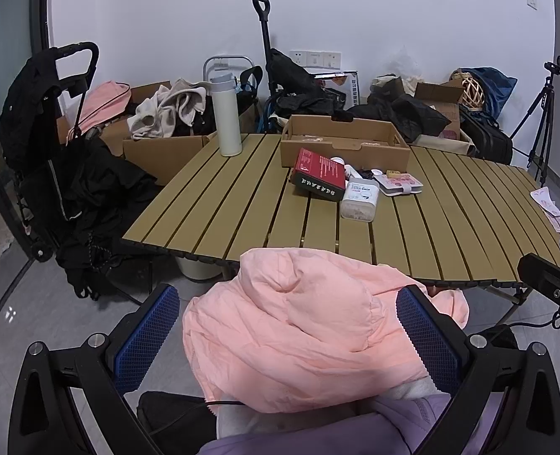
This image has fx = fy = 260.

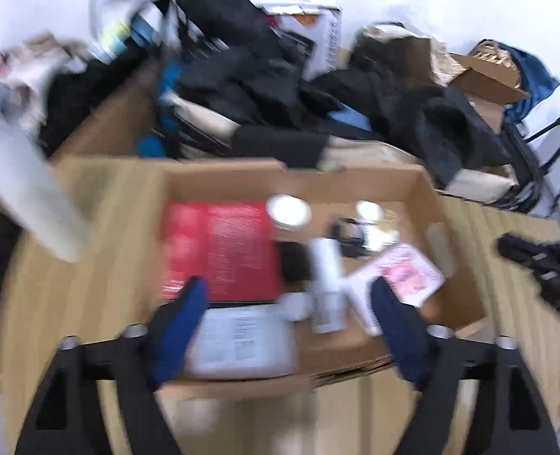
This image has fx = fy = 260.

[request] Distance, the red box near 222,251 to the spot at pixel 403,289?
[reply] 7.6 inches.
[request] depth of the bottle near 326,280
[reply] 9.9 inches.
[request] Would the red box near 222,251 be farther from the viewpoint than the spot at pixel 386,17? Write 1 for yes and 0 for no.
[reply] 0
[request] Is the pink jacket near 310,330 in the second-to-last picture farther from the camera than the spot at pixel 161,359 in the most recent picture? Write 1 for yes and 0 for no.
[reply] 1
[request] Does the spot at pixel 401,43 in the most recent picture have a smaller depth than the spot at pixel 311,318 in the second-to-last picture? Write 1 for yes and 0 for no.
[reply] 0
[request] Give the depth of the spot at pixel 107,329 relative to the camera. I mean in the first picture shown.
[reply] 31.0 inches.
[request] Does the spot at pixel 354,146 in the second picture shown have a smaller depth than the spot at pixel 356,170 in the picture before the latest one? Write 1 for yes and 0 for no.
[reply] 1
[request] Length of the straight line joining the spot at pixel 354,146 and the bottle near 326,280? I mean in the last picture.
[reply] 9.3 inches.
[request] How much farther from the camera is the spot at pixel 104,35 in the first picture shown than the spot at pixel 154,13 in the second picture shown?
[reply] 22.5 inches.
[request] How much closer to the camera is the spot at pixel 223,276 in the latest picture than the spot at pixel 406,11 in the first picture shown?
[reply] 21.5 inches.
